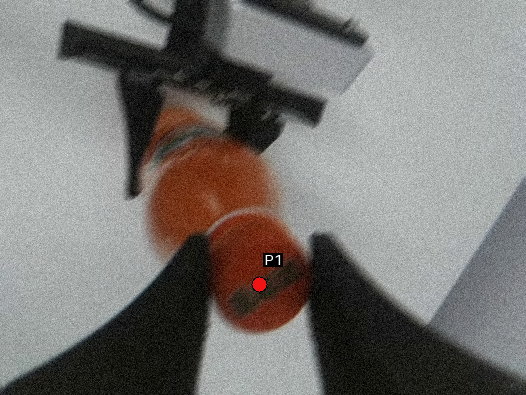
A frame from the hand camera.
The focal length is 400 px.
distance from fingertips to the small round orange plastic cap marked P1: 1.2 cm
